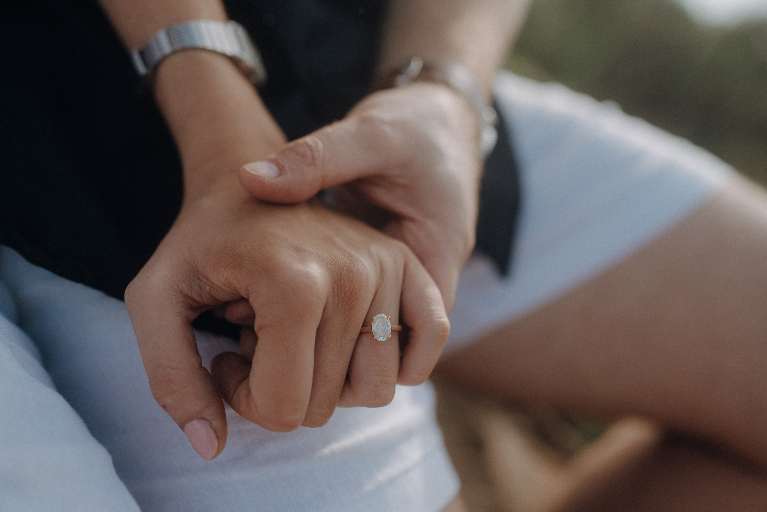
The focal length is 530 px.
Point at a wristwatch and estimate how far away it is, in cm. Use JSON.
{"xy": [202, 40], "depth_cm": 24.7}
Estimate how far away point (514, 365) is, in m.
0.34
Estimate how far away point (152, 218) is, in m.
0.23
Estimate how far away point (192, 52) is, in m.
0.25
